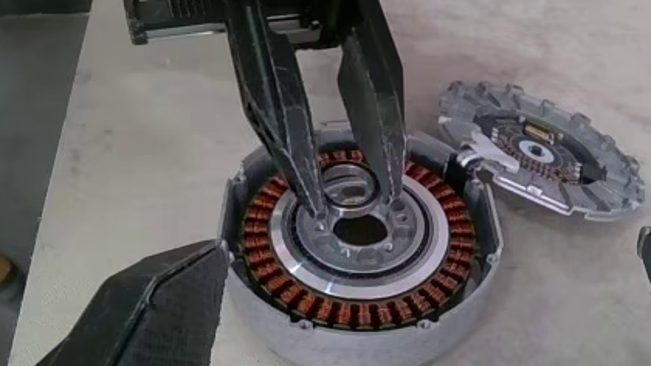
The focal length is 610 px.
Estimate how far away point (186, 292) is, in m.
0.08
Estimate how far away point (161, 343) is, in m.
0.07
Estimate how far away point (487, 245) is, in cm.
20.7
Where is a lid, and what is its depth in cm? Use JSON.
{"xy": [541, 151], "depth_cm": 25.2}
